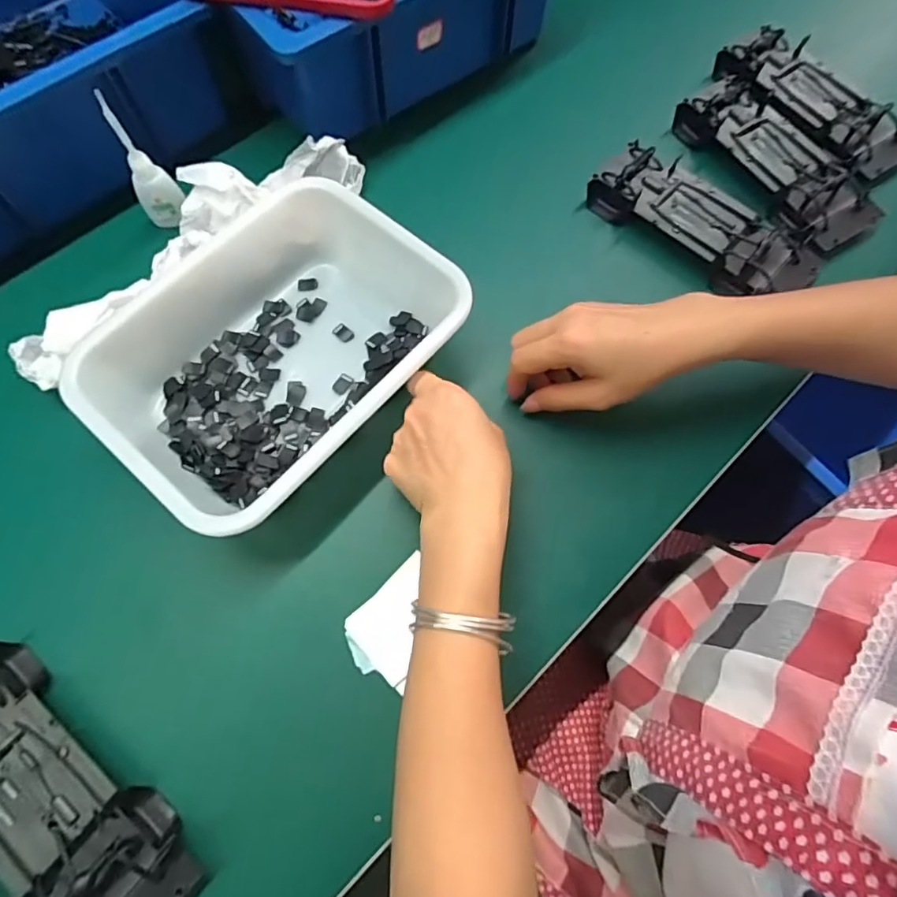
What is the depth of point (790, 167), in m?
0.468
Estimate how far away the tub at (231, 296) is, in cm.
39.6
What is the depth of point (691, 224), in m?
0.447
